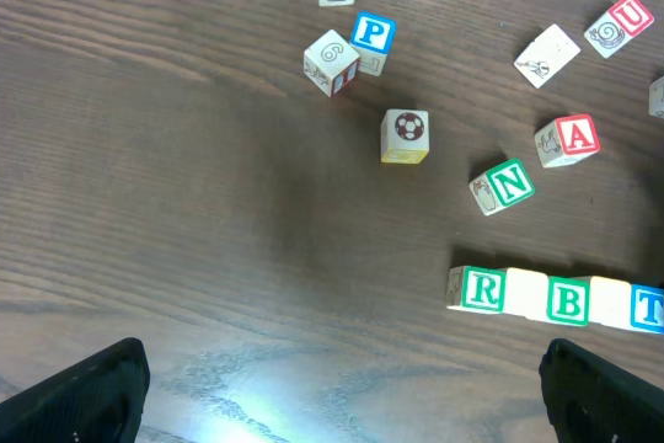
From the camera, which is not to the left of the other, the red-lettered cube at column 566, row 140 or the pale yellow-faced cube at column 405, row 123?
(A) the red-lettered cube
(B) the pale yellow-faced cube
(A) the red-lettered cube

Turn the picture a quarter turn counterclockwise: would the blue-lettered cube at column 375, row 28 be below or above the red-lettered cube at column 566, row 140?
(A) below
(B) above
(A) below

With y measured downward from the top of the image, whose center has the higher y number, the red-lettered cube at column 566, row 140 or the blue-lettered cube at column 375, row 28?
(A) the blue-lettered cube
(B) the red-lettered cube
(B) the red-lettered cube

